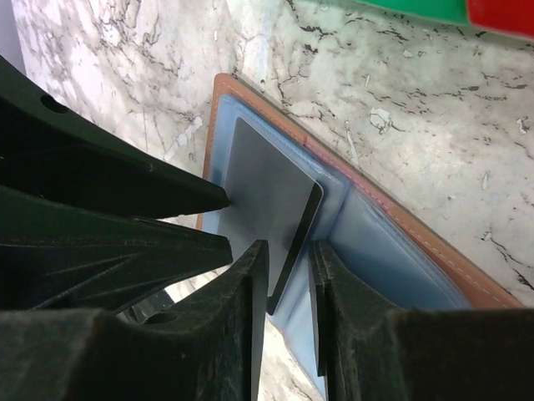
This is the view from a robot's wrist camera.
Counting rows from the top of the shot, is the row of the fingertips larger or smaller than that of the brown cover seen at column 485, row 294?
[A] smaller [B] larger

[A] smaller

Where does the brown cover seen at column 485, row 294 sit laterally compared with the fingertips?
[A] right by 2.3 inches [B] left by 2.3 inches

[A] right by 2.3 inches

